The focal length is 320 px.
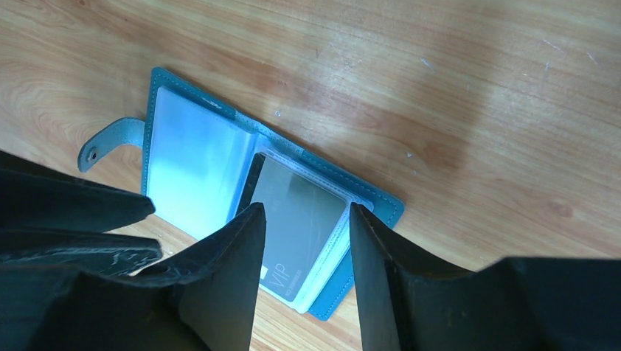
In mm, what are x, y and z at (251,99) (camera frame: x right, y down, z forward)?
(-31, -40, 168)

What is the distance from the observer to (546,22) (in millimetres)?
110

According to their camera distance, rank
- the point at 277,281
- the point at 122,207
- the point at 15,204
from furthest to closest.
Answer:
the point at 277,281
the point at 122,207
the point at 15,204

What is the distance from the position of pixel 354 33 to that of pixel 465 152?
0.230 ft

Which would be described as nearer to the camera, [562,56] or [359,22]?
[562,56]

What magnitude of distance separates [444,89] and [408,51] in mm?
21

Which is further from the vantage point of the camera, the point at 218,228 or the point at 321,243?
the point at 218,228

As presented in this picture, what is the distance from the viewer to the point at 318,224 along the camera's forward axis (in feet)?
0.551

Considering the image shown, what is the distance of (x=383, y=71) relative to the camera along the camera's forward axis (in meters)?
0.137

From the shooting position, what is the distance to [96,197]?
146mm

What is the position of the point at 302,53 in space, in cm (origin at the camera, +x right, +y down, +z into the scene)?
(-0.4, -5.7, 14.8)

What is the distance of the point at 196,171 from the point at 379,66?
0.381ft

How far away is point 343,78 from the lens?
14.5 cm

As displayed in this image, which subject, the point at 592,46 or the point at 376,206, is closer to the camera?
the point at 592,46

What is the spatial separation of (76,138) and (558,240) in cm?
31.3

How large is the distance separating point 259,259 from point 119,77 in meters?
0.156

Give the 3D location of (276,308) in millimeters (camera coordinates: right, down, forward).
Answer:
(-24, 94, 223)

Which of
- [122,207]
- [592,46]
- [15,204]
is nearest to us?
[592,46]

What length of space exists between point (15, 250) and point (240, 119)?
107 millimetres

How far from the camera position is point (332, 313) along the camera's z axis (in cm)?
20.3

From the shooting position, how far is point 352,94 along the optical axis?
14.6 cm

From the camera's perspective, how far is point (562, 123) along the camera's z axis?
11.9 centimetres

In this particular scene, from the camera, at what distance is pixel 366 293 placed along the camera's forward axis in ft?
0.344
